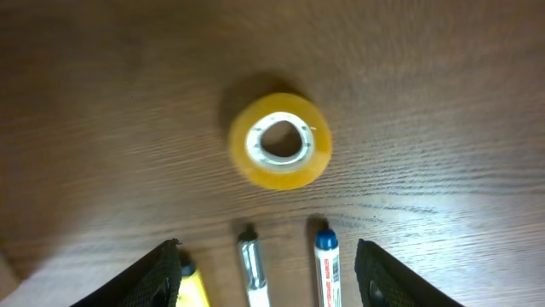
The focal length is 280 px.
Looking through the camera, point (306, 294) is about 20.3 cm away.
Point (31, 167) is at a depth of 18.7 cm.
The depth offset of point (252, 248) relative to point (238, 27) is 2.7 cm.
The estimated depth of point (434, 177) from the camera is 17.2 cm.
